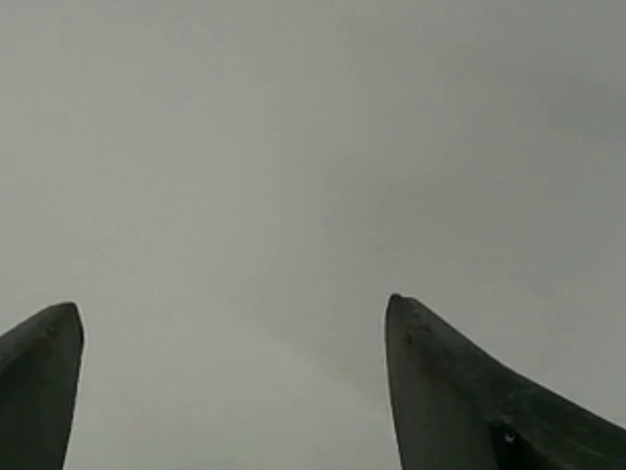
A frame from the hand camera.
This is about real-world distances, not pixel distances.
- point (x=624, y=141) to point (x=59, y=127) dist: 20.9cm.
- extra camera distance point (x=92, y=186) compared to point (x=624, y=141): 7.7cm.
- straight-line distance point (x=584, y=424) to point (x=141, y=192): 22.4cm.
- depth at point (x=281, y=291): 25.7cm.
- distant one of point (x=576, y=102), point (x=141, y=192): Point (x=141, y=192).
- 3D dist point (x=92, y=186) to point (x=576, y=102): 17.4cm.
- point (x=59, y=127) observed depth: 31.7cm.
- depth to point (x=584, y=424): 9.1cm.
